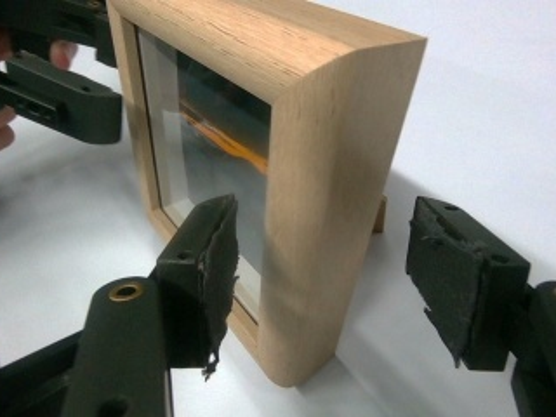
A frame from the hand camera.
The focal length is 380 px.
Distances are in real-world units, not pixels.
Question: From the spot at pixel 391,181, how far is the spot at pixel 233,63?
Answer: 142 millimetres

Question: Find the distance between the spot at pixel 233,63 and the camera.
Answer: 75 millimetres

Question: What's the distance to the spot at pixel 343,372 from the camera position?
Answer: 148 millimetres

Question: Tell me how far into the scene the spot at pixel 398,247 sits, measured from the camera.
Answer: 174 millimetres

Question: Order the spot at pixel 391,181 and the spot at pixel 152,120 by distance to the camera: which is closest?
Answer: the spot at pixel 152,120

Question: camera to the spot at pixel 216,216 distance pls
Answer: 83 millimetres

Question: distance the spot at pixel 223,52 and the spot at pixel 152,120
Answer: 95 millimetres

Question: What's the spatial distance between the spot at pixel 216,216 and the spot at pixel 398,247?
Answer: 116 millimetres

